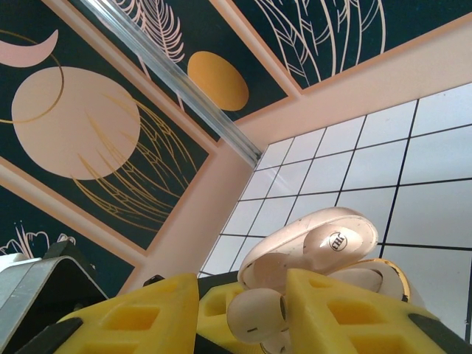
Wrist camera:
1. How far does the lid at 330,239 sit from the gripper fingertips? Give it in meters. Answer in a sentence.
The lid at 330,239 lies roughly 0.034 m from the fingertips.
2. What side-to-side motion aligns the claw with the pale earbud at 256,311? Give it in meters. Answer in a sentence.
For the fingers to line up with the pale earbud at 256,311, the hand should shift 0.004 m right.
